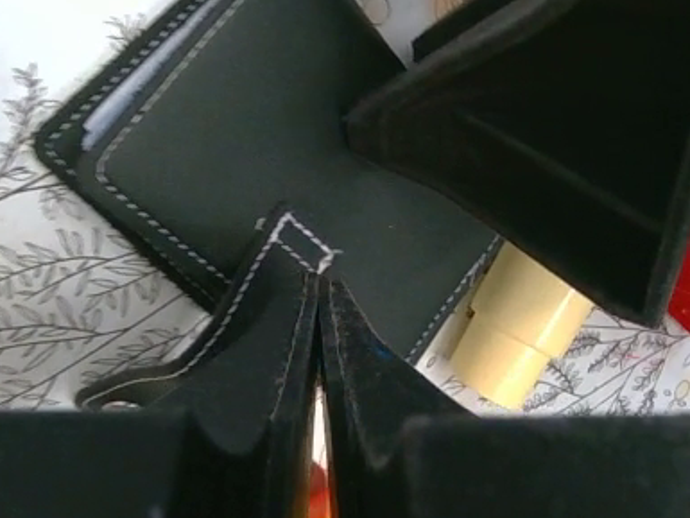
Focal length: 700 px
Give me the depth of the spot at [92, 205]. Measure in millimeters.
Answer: 156 mm.
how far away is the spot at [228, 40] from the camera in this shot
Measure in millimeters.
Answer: 148 mm.
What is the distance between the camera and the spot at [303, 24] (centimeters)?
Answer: 15.6 cm.
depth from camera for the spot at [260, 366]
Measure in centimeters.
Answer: 9.5 cm.
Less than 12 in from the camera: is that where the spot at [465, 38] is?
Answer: Yep.
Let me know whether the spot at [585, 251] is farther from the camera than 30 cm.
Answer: Nope.
